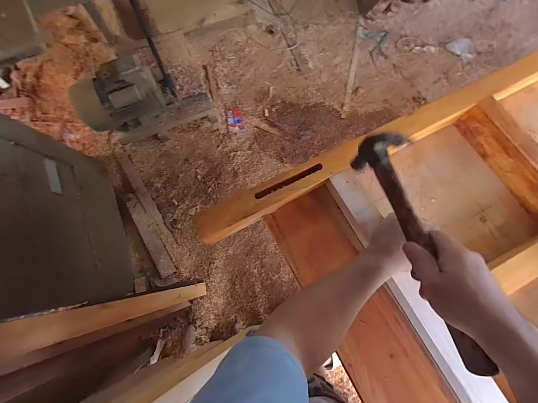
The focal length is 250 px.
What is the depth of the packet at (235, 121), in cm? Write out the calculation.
Opposite edges: (233, 108), (238, 134)
Real size across the line of sight ~ 17.2 cm
Size in the image = sqrt((238 - 233)**2 + (134 - 108)**2) = 26 px
Distance from the camera = focal length * real size / size in the image = 250 * 17.2 / 26 = 165.4 cm
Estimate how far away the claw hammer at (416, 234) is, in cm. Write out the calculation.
Opposite edges: (379, 132), (474, 374)
Real size across the line of sight ~ 36.4 cm
Size in the image = sqrt((474 - 379)**2 + (374 - 132)**2) = 260 px
Distance from the camera = focal length * real size / size in the image = 250 * 36.4 / 260 = 35.0 cm
